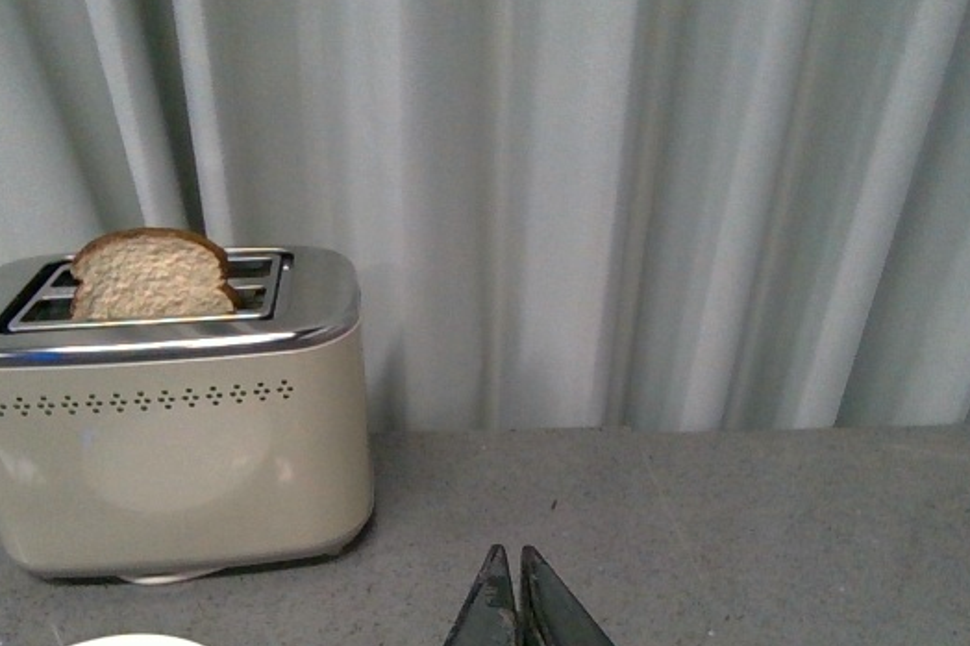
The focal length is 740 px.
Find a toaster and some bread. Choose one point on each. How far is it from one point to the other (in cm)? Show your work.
Toaster: at (149, 450), depth ≈ 43.6 cm
Bread: at (145, 271), depth ≈ 44.4 cm
Difference across the image ≈ 10.8 cm
Depth difference = 44.4 - 43.6 = 0.8 cm
Total distance = √(difference across the image² + depth difference²) = √(10.8² + 0.8²) = 10.8 cm
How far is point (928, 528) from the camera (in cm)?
54.0
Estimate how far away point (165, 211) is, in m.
0.569
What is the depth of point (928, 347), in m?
0.666
